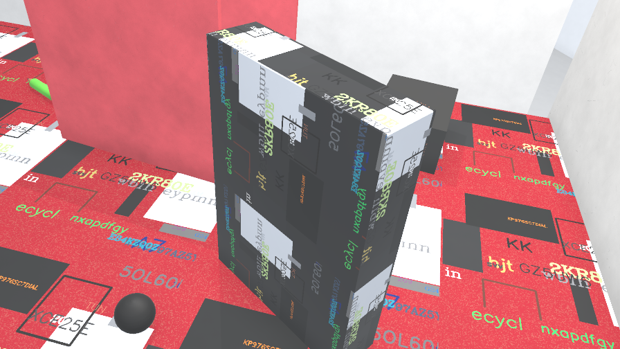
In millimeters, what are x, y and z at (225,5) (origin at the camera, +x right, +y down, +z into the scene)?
(-143, -286, 811)

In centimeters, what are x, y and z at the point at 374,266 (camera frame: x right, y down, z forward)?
(5.3, 7.5, 39.3)

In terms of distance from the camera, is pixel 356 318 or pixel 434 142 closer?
pixel 356 318

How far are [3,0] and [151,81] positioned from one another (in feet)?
3.253

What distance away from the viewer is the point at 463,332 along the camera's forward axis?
519 millimetres

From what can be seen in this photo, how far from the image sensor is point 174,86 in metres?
0.613

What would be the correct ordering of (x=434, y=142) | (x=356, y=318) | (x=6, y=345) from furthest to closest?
(x=434, y=142) > (x=6, y=345) > (x=356, y=318)

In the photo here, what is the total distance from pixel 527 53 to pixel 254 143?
87.5cm

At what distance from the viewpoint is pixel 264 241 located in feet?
1.546

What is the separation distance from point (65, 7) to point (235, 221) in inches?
14.21

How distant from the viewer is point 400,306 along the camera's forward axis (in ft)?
1.774

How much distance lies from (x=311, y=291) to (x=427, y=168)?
37.2cm

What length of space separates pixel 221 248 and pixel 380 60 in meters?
0.750

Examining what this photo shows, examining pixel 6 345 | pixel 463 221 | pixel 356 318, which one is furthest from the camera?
pixel 463 221

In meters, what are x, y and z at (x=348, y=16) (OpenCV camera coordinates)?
(0.089, -0.367, 1.110)

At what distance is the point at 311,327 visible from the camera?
469 millimetres

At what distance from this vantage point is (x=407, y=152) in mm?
331

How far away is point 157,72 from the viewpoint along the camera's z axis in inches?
24.02

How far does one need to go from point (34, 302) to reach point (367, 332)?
1.153 ft

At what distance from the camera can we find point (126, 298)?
0.476m

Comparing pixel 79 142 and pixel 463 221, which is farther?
pixel 79 142

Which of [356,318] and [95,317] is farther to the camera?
[95,317]

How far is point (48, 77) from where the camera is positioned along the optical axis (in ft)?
2.238
